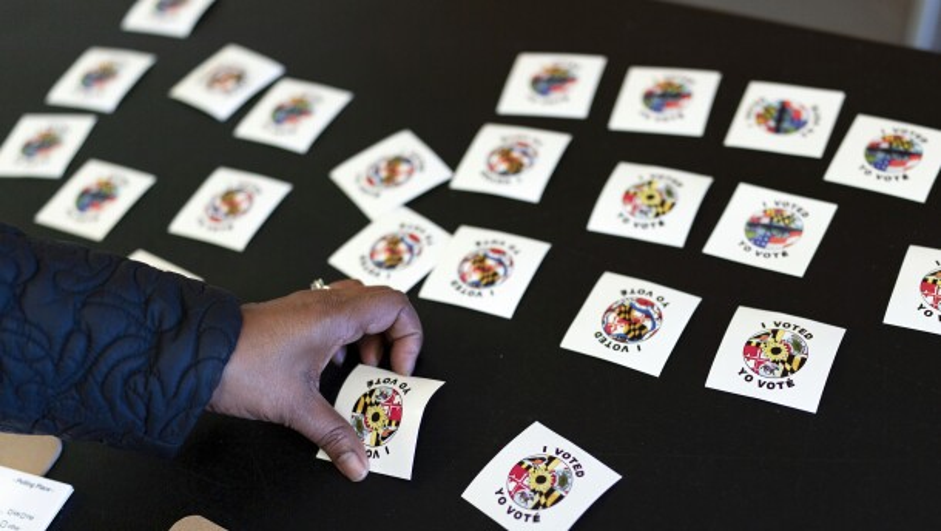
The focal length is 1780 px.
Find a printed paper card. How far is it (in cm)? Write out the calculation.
Pixel: (775, 358)
Edge pixels: (716, 357), (832, 358)
Size in pixels = sqrt((832 - 716)**2 + (358 - 357)**2) = 116 px
Actual size ~ 6.2 cm
Distance = focal length * actual size / size in pixels = 1780 * 6.2 / 116 = 95.1 cm
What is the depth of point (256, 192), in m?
1.123
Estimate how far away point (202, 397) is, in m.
0.915
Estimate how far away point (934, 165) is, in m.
1.028
